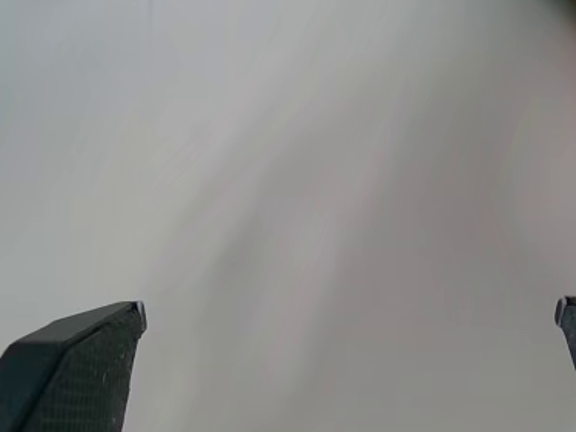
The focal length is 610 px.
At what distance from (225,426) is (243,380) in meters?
0.014

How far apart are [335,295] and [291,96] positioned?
0.267 feet

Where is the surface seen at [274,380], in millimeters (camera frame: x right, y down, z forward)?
(-4, 45, 164)

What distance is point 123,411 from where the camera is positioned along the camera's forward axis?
0.091 metres

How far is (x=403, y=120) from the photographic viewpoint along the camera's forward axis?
0.693ft

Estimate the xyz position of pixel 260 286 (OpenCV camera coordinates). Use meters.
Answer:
(-0.008, 0.021, 0.181)

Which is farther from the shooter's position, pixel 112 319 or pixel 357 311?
pixel 357 311

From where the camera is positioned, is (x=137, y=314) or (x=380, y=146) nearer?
(x=137, y=314)

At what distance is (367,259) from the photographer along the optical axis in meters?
0.183

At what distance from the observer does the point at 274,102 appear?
8.74 inches

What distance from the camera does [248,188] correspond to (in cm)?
20.2

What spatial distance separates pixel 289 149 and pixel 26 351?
0.144 metres

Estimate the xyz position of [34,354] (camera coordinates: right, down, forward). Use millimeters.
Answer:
(-30, 17, 73)

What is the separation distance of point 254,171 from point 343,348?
0.069m

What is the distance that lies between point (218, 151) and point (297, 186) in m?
0.031

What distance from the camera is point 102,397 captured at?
83 millimetres

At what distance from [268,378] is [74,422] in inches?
3.76

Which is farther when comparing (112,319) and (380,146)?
(380,146)

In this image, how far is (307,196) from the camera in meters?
0.198

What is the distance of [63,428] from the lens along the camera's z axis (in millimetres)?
70

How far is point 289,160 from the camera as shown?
0.206 metres
